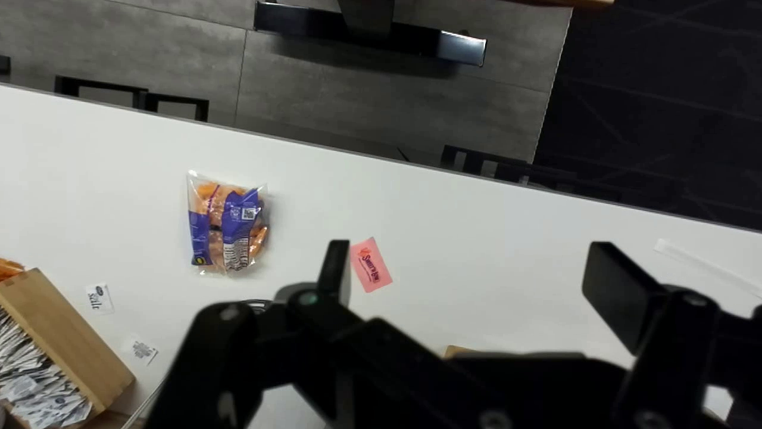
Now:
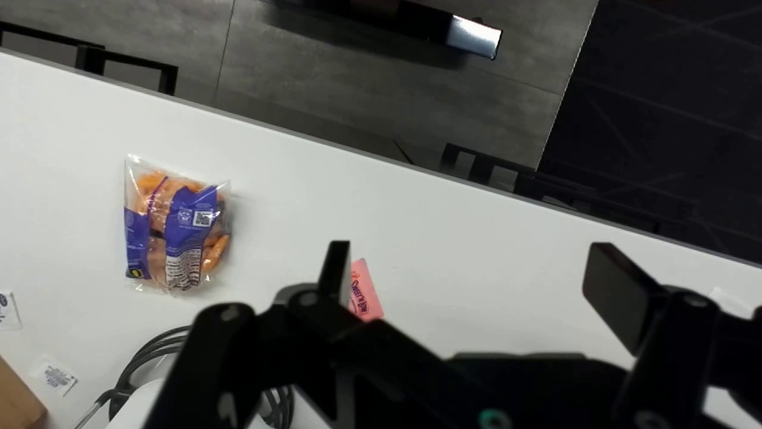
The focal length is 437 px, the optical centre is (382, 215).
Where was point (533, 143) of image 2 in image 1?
[526, 139]
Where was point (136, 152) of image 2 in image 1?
[194, 168]
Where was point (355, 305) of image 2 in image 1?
[369, 275]
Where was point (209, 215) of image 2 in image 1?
[253, 211]
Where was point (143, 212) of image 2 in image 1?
[203, 212]
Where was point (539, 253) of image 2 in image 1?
[512, 222]
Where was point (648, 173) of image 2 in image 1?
[637, 157]
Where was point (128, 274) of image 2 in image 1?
[194, 262]
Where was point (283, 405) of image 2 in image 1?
hidden
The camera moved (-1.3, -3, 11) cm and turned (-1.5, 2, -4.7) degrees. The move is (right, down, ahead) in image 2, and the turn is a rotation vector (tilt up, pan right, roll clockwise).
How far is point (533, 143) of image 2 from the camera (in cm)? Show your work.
In image 1: (526, 139)
Lens distortion: small
Without the rotation = (526, 139) rotated by (1.5, -2, 4.7) degrees = (516, 139)
Shift in x = 516 − 533 = -17 px
Pixels from centre = 516 − 382 = 134 px
Depth = (focal length × move right − pixels from centre × move ahead) ÷ shift = (437 × (-1.3) − 134 × 11) ÷ (-17) = (-568.1 − 1474) ÷ (-17) = -2042.1 ÷ (-17) = 120.1 cm
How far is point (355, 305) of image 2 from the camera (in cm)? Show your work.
In image 1: (369, 275)
Lens distortion: small
Without the rotation = (369, 275) rotated by (1.5, -2, 4.7) degrees = (349, 262)
Shift in y = 262 − 305 = -43 px
Pixels from centre = 262 − 215 = 47 px
Depth = (focal length × move down − pixels from centre × move ahead) ÷ shift = (437 × (-3) − 47 × 11) ÷ (-43) = (-1311 − 517) ÷ (-43) = -1828 ÷ (-43) = 42.5 cm
